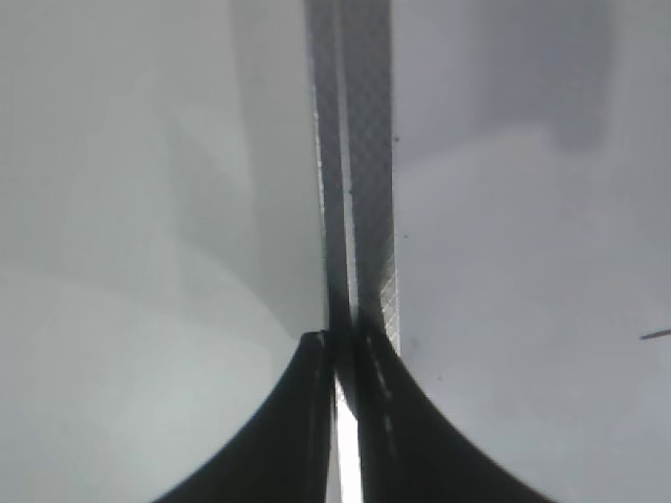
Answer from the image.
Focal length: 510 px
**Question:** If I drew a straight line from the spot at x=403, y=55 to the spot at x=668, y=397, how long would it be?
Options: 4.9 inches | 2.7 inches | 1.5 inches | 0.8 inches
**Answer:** 4.9 inches

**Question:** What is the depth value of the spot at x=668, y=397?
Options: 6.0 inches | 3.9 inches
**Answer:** 6.0 inches

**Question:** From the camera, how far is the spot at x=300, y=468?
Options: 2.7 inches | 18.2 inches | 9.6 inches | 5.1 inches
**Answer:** 2.7 inches

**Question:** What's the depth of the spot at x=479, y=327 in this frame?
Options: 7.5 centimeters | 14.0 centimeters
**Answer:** 14.0 centimeters

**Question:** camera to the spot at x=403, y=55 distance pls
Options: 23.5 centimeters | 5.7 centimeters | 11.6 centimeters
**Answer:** 11.6 centimeters

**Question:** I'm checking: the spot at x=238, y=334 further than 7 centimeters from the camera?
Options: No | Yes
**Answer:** Yes

